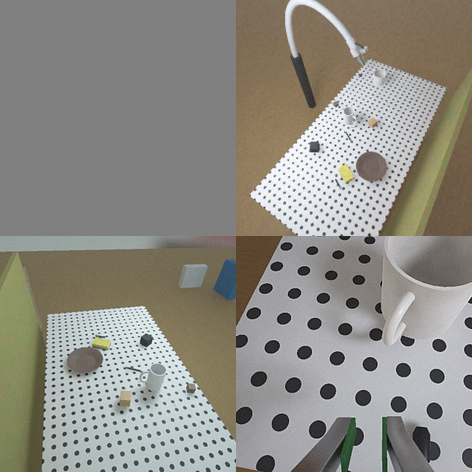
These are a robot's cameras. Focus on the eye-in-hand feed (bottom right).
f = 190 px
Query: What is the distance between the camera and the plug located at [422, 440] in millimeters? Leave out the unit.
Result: 160
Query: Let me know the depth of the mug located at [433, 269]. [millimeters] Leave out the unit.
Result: 218
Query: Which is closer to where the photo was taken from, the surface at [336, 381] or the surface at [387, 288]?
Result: surface at [387, 288]
